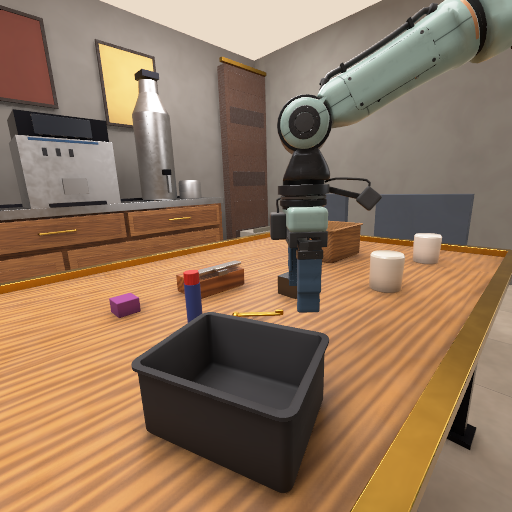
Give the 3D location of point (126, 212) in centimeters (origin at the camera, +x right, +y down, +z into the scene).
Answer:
(-125.1, -42.0, 274.7)

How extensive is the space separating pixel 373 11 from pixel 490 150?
2051 mm

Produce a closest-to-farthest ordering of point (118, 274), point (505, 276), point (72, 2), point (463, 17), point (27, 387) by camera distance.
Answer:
point (463, 17) < point (27, 387) < point (505, 276) < point (118, 274) < point (72, 2)

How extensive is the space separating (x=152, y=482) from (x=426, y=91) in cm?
388.6

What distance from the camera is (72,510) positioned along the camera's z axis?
0.251 m

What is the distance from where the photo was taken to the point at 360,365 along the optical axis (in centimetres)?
43.9

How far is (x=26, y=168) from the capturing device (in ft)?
7.101

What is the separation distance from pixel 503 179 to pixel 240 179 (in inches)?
123.93

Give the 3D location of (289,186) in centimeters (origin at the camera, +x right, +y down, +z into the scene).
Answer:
(4.3, -8.9, 36.3)

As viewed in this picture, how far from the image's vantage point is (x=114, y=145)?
3.313 metres

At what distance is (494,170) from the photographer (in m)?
2.757

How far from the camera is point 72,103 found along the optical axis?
9.757 ft

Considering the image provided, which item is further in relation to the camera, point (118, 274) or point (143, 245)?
point (143, 245)

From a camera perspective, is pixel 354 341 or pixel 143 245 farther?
pixel 143 245

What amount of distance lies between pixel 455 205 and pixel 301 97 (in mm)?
1577

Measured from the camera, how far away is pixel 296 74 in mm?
4077

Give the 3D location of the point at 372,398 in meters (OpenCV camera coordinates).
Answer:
(0.152, 0.186, 0.371)

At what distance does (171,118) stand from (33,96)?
57.84 inches

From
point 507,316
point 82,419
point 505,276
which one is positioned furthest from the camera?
point 507,316

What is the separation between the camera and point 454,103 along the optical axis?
2.877 metres

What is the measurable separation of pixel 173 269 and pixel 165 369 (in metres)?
0.676

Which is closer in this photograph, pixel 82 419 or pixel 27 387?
pixel 82 419

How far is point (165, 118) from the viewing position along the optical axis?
2.953 metres
